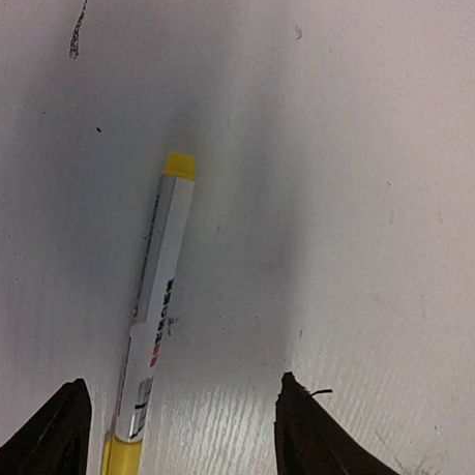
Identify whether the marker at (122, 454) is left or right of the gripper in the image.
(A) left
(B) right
(A)
